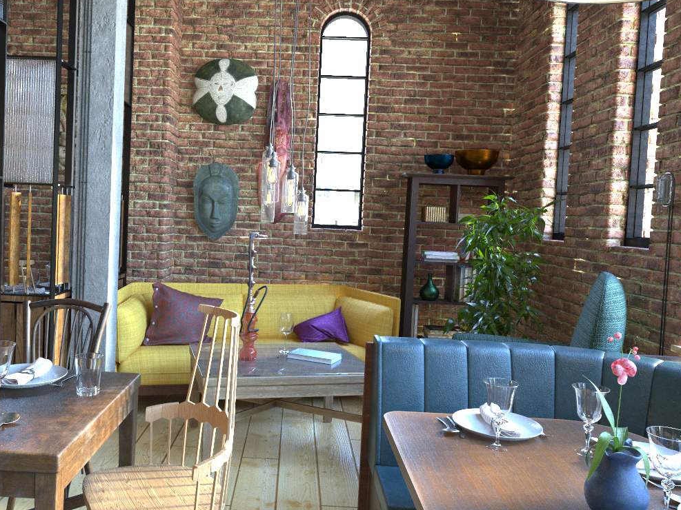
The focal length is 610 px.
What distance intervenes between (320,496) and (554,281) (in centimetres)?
213

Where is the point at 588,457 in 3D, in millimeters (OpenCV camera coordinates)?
(563, 462, 1468)

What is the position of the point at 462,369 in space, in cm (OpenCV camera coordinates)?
(48, 45, 246)

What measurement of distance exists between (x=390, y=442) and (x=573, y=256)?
7.81 ft

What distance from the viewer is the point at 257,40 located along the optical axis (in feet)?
15.9

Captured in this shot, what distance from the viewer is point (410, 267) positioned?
4677 millimetres

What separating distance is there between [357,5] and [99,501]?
13.8 ft

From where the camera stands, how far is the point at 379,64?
16.1ft

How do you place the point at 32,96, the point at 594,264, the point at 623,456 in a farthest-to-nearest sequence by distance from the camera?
1. the point at 594,264
2. the point at 32,96
3. the point at 623,456

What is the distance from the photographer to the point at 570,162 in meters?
3.94

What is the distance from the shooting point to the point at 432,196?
16.4 feet

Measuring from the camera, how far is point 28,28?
4693 mm

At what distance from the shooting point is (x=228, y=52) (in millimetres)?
4810

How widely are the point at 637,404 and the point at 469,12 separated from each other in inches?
141

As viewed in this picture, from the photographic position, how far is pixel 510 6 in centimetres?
495

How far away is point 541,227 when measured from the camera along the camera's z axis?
3798mm

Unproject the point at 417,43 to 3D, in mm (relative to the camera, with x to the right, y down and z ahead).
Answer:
(609, -1693, 4915)

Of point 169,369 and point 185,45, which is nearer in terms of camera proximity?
point 169,369

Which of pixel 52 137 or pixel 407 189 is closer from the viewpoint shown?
pixel 52 137

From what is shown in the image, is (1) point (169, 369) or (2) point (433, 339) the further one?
(1) point (169, 369)

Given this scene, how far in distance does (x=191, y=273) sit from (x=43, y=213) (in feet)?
4.36

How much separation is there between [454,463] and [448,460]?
24 millimetres

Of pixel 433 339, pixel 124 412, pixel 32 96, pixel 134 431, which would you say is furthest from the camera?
pixel 32 96
